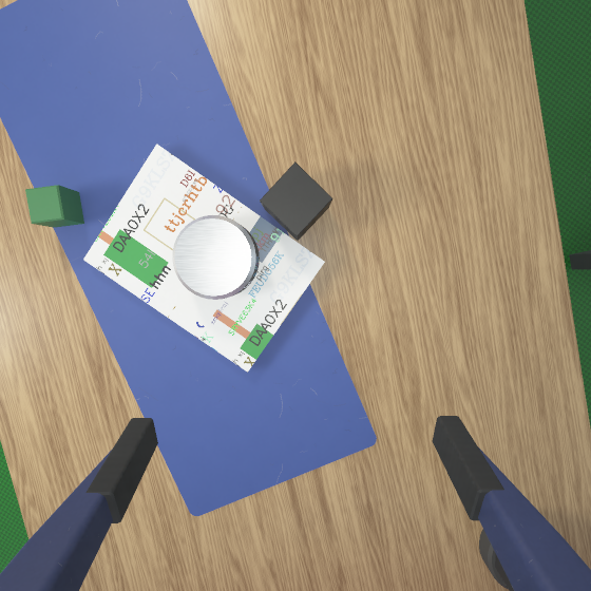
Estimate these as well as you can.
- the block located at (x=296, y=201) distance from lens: 0.325m
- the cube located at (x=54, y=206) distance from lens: 0.345m
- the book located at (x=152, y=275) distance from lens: 0.372m
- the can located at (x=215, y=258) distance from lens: 0.334m
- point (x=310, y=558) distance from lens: 0.409m
